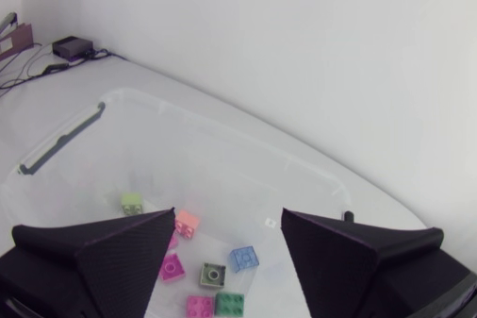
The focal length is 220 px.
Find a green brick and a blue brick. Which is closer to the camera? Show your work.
Green brick: at (230, 301), depth ≈ 22.3 cm
Blue brick: at (242, 258), depth ≈ 27.6 cm
Comparison: 22.3 < 27.6
Closer to the camera: green brick
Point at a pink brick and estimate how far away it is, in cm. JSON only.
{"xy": [200, 303], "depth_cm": 21.9}
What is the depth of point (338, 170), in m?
0.494
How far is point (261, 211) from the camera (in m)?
0.244
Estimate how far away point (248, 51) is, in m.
0.476
